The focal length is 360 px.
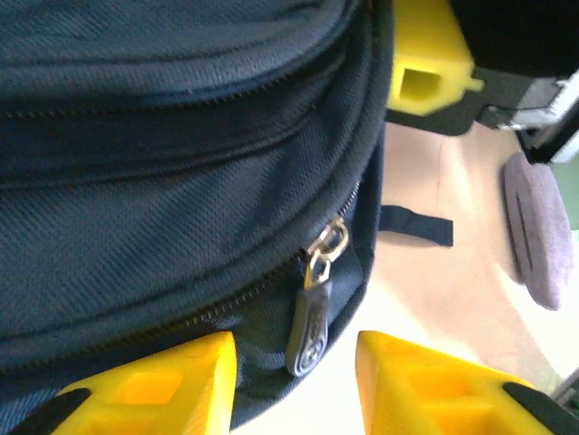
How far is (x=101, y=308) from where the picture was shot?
2.55 inches

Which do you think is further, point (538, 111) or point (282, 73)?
point (538, 111)

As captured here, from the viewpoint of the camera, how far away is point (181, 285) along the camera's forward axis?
2.66 inches

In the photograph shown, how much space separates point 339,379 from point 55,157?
24.2cm

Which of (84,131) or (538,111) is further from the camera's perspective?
(538,111)

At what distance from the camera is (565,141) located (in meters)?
0.105

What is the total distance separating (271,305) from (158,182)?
0.041 m

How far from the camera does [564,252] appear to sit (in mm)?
339

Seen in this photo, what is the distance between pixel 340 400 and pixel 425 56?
0.237 metres

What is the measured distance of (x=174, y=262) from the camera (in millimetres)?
68

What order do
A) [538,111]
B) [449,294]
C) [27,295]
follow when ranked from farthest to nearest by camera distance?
1. [449,294]
2. [538,111]
3. [27,295]

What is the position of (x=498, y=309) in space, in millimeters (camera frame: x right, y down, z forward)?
(200, 88, 338)

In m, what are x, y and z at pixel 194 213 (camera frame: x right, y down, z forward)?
(-0.019, -0.001, 0.070)

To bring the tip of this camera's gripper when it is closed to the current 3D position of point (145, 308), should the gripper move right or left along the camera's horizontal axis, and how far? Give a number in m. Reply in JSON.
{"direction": "left", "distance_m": 0.029}

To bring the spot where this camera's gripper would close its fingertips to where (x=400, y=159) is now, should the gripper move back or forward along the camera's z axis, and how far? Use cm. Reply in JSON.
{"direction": "forward", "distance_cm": 21.7}

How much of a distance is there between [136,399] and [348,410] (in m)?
0.224

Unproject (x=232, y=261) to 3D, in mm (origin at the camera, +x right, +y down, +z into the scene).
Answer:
(-11, 9, 69)

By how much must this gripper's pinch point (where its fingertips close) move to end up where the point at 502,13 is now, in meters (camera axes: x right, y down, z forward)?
(0.056, -0.090, 0.002)

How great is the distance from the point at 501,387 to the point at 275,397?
0.217 ft

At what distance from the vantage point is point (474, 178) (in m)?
0.349

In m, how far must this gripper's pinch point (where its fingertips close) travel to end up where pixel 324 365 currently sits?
0.174

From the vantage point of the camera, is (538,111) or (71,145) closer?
(71,145)

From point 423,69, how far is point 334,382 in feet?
0.739

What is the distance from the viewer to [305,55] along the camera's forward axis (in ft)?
0.233

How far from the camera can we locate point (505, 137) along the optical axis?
380 millimetres

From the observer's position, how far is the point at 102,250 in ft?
0.217

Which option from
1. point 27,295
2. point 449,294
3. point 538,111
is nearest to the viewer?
point 27,295
